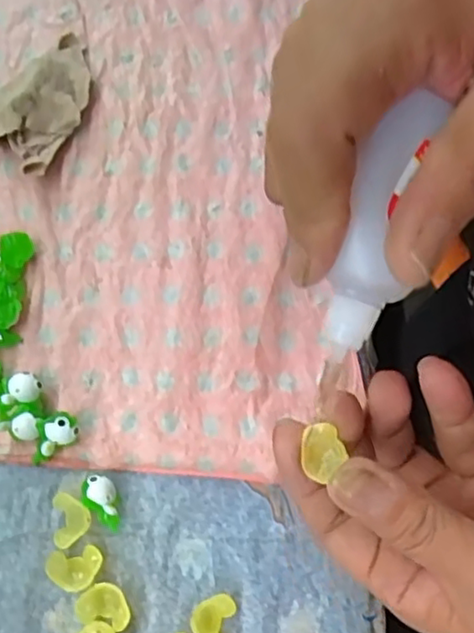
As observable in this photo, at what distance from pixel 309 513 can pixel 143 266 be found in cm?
14.5

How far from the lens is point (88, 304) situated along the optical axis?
1.044 feet

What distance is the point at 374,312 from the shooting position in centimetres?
22.2

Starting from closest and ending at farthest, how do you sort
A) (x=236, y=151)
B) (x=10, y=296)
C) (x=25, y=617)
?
(x=25, y=617) → (x=10, y=296) → (x=236, y=151)

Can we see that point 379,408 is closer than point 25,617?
Yes

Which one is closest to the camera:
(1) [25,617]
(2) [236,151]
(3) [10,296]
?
(1) [25,617]

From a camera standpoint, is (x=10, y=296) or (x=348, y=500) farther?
(x=10, y=296)

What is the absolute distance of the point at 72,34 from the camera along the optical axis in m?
0.358

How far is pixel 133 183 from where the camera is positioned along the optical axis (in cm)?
34.0

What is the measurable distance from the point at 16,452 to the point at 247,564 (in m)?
0.116

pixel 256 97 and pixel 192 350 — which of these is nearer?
pixel 192 350

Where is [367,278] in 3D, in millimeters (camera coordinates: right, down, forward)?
(41, -11, 214)

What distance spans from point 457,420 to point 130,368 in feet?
0.482

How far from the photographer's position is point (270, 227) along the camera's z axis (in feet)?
1.082

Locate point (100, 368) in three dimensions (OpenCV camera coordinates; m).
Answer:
(-0.065, 0.026, 0.309)

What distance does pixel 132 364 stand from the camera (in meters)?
0.310

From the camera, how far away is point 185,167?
34.2 centimetres

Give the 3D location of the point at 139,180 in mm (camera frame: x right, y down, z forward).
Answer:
(-50, -67, 339)

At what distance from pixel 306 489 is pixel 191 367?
8.8cm

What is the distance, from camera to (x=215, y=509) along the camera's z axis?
28.6 centimetres

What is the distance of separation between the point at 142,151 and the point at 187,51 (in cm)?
6.2

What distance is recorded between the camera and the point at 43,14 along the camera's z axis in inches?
14.35

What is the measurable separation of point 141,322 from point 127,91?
127 millimetres
